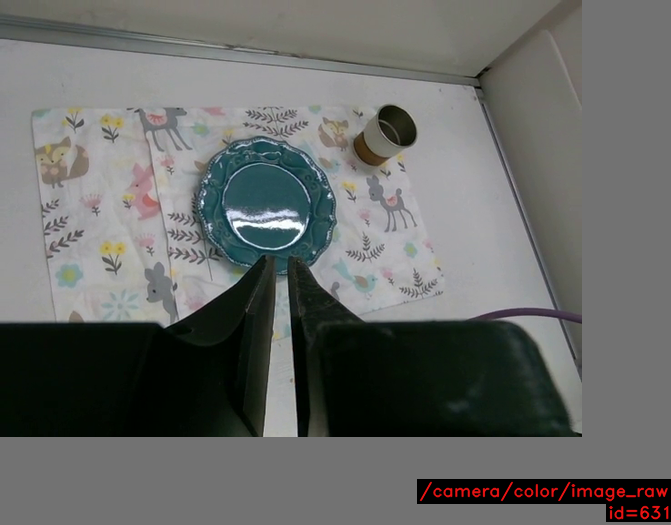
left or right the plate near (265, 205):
left
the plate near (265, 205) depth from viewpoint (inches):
20
